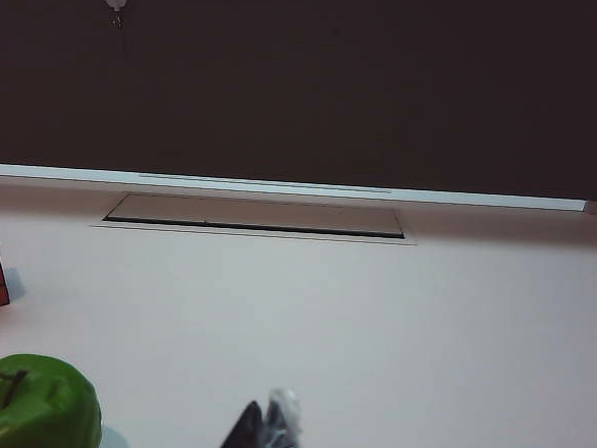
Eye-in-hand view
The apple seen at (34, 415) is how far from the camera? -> It's 217 mm away.
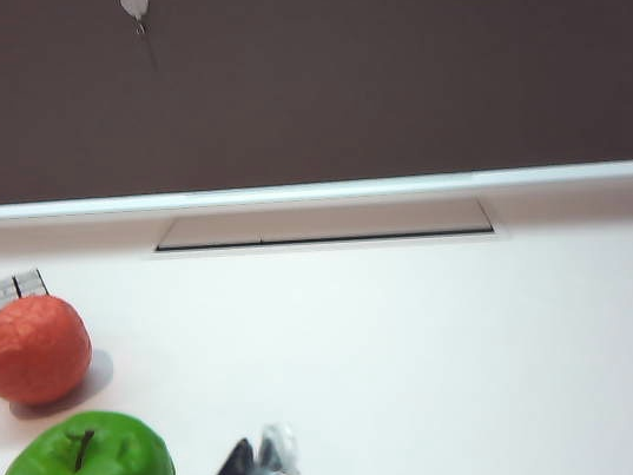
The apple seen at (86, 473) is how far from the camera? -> It's 235 mm away.
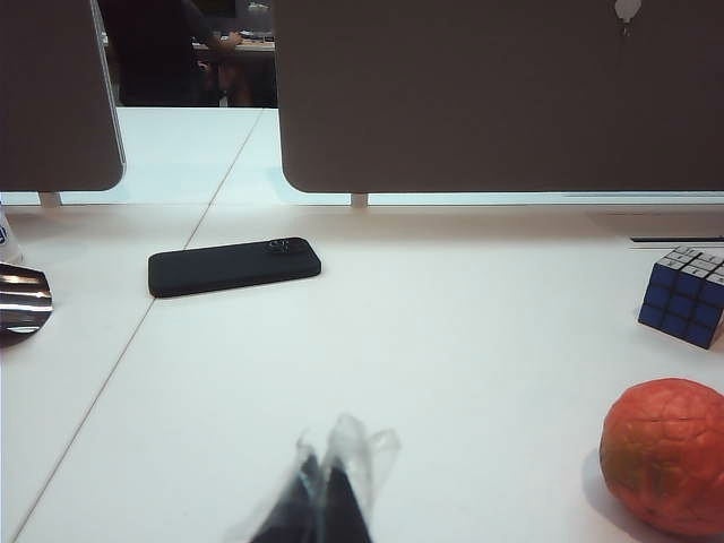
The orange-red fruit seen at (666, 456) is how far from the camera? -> It's 239 mm away.
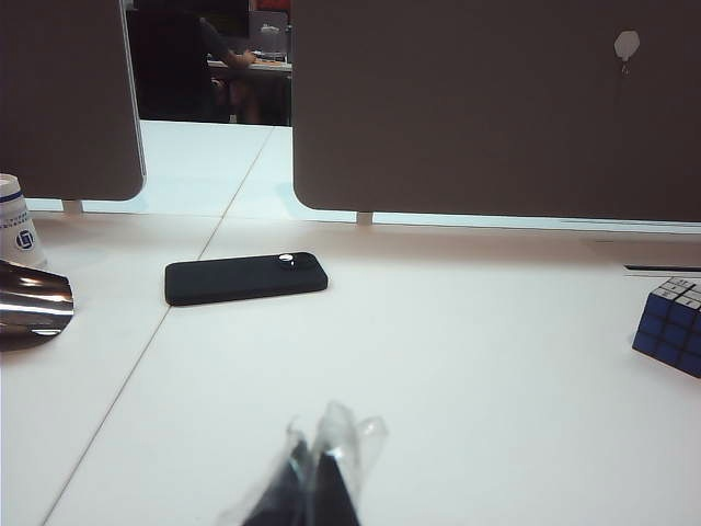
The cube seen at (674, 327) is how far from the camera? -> It's 423 mm away.
